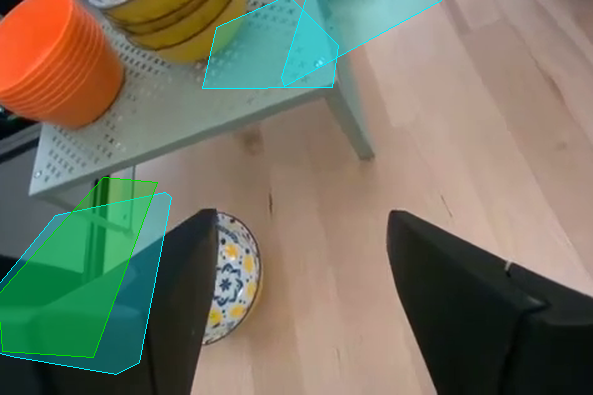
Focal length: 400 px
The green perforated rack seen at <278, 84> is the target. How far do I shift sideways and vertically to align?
left 0.1 cm and up 0.6 cm

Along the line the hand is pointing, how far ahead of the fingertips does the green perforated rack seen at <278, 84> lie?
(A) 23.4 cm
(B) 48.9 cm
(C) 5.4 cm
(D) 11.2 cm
(A) 23.4 cm

